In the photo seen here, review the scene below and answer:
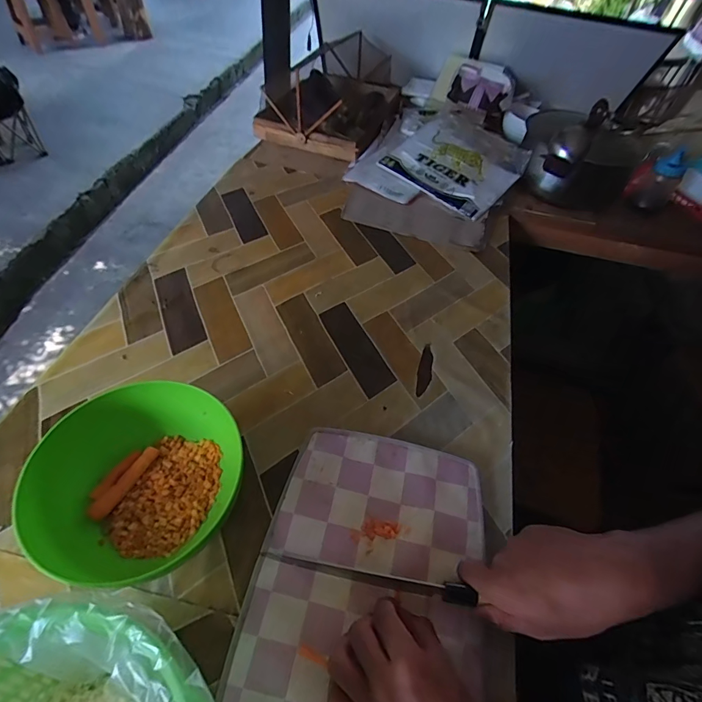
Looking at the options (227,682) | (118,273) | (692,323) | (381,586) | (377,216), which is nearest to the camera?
(227,682)

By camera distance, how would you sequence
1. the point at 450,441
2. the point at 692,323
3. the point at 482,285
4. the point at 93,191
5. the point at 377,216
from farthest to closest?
1. the point at 93,191
2. the point at 692,323
3. the point at 377,216
4. the point at 482,285
5. the point at 450,441

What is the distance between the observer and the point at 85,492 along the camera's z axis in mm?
399

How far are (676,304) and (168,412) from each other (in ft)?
4.676

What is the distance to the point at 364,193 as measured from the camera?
0.828 metres

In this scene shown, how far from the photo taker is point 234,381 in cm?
54.2

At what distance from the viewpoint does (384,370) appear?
570 mm

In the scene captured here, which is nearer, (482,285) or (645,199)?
(482,285)

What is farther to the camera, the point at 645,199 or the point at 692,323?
the point at 692,323

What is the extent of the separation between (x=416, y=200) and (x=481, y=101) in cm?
37.0

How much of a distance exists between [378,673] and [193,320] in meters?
0.478

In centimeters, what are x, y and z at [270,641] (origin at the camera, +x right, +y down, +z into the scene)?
(-7.0, 25.3, 35.6)

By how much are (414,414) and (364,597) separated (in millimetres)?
218

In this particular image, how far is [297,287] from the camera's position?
0.659 metres

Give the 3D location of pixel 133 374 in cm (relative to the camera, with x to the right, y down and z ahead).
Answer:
(-28.5, 3.1, 53.4)

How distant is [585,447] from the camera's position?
1.442 metres

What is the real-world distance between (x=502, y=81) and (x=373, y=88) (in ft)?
1.210

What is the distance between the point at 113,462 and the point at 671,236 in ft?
3.391

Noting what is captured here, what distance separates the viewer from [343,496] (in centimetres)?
43.4

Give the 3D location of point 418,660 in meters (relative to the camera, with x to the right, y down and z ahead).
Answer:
(0.051, 0.232, 0.306)

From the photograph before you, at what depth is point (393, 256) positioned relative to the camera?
0.718 metres

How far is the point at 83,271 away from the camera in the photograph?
194.4 centimetres

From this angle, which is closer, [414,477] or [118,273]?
[414,477]
